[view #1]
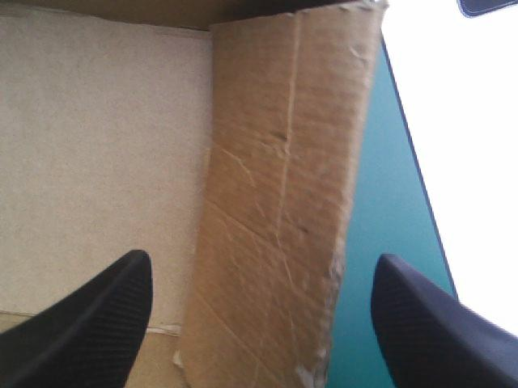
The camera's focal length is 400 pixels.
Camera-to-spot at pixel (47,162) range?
It's 23.9 centimetres away.

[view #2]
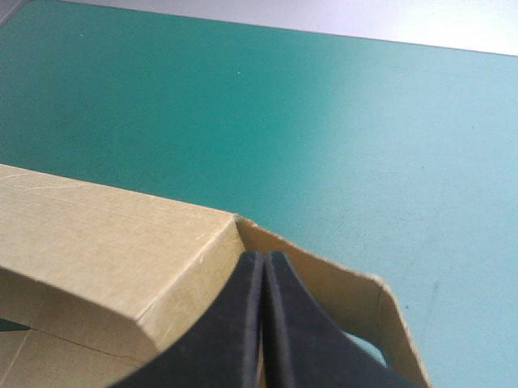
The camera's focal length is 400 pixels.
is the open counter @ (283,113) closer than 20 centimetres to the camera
No.

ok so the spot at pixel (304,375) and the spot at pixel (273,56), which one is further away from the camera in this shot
I think the spot at pixel (273,56).

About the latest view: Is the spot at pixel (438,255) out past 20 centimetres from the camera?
Yes.

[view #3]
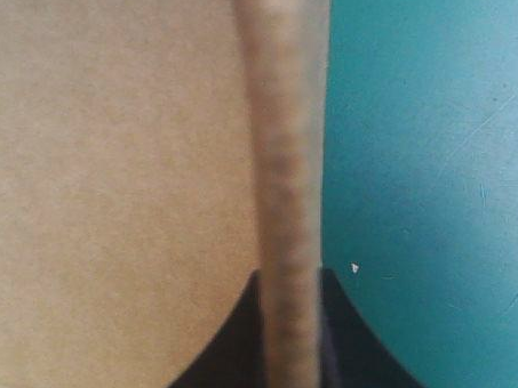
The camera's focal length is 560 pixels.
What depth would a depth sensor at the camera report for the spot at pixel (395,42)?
The depth is 35.2 centimetres.

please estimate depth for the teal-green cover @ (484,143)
The depth is 32.0 centimetres.

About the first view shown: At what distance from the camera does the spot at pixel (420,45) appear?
24.2 centimetres, roughly.

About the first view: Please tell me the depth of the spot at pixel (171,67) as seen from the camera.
About 23.4 centimetres from the camera.

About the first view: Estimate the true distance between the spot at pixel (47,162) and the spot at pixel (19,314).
Straight line: 9.3 centimetres.

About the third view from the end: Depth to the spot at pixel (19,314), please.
Depth: 24.2 centimetres.

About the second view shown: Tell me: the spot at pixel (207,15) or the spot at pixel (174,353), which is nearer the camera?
Looks like the spot at pixel (174,353).

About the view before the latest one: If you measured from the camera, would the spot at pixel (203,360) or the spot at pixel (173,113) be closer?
The spot at pixel (203,360) is nearer.

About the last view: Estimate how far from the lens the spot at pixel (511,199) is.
Somewhere near 30.9 centimetres.

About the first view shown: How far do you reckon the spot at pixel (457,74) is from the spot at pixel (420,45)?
Approximately 2.8 centimetres.

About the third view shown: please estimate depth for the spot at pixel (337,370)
The spot at pixel (337,370) sits about 8.2 centimetres away.

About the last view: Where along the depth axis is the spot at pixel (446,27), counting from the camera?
About 34.0 centimetres.

